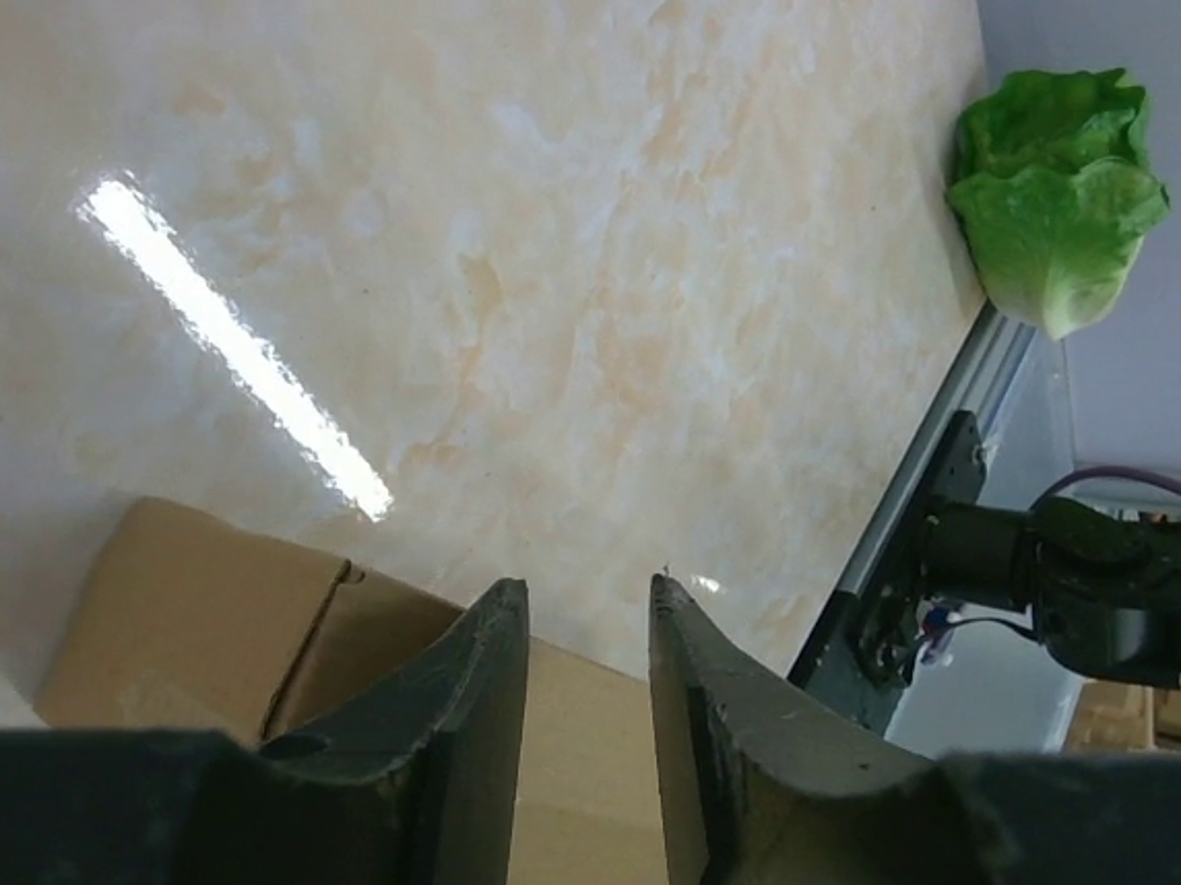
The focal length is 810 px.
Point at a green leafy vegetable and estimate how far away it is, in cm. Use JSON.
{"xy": [1056, 197], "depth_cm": 44.6}
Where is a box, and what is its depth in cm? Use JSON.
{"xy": [211, 624], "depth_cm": 14.9}
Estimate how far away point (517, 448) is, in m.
0.270
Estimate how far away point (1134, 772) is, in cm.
3.3
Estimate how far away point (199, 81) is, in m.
0.184
